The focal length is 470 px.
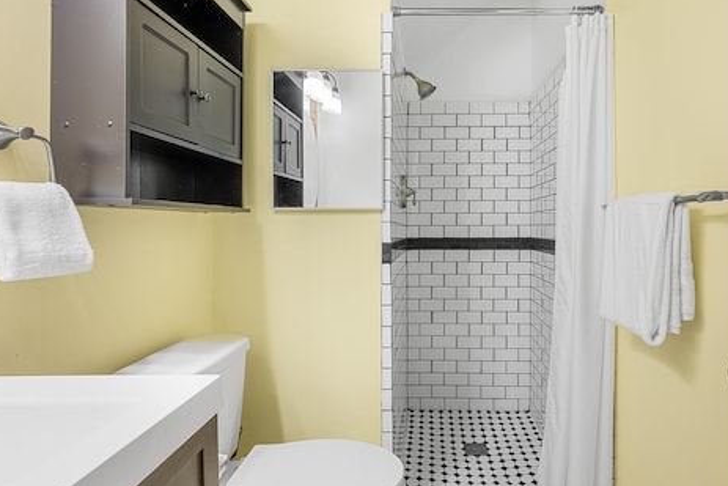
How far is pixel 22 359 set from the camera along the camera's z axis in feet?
3.93

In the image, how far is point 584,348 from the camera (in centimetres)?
164

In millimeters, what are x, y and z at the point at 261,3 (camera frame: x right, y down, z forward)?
(-404, -970, 1929)

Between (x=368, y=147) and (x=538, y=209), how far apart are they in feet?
4.07

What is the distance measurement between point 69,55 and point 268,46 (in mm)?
849

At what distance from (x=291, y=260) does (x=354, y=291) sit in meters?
0.29

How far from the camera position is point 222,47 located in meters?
1.84

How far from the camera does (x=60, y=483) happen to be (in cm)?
59

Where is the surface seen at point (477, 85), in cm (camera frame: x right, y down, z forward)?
(70, -96, 278)

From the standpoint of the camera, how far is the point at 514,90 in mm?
2737

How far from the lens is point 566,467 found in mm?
1724

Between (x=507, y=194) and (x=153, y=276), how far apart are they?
1.98 metres

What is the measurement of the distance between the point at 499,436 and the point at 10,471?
2239 millimetres

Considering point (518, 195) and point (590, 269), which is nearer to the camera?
point (590, 269)

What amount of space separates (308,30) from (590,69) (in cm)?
111

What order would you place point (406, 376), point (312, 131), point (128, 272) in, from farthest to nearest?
point (406, 376) → point (312, 131) → point (128, 272)

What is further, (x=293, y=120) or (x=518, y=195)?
(x=518, y=195)

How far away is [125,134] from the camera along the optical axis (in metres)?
1.22

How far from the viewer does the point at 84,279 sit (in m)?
1.36

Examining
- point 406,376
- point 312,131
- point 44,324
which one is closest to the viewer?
point 44,324

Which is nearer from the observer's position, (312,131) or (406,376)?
(312,131)

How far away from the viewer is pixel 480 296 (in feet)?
9.38

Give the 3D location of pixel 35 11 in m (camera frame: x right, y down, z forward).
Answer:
(-0.77, -0.55, 1.20)
